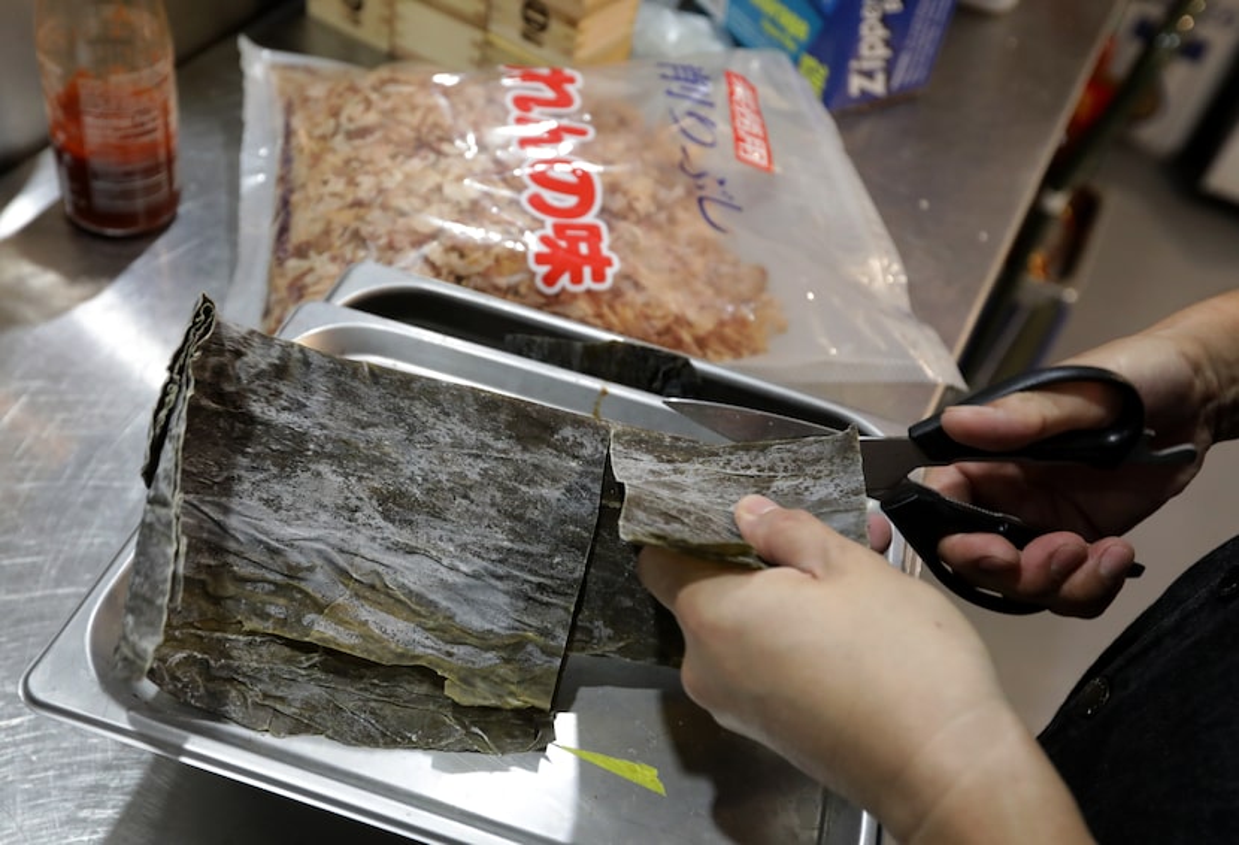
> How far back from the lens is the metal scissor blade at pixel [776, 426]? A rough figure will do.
~23 in
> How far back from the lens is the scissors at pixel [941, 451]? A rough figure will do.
~21 in
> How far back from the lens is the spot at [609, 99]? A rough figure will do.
~29 in
